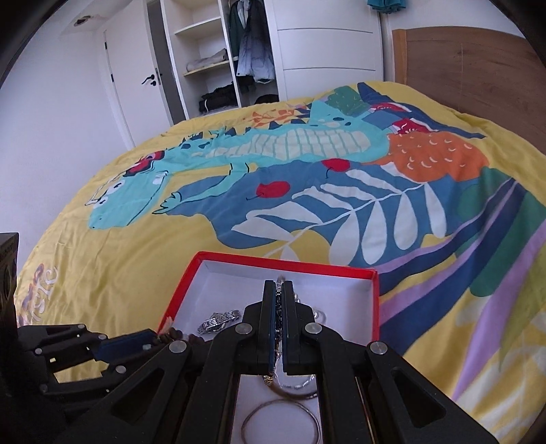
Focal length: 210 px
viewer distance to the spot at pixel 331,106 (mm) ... 732
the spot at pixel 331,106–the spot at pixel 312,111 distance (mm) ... 98
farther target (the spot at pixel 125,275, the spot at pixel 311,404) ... spot at pixel 125,275
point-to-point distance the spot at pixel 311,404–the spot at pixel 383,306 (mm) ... 120
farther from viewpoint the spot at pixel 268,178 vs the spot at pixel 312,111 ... spot at pixel 312,111
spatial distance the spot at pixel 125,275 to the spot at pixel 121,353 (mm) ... 226
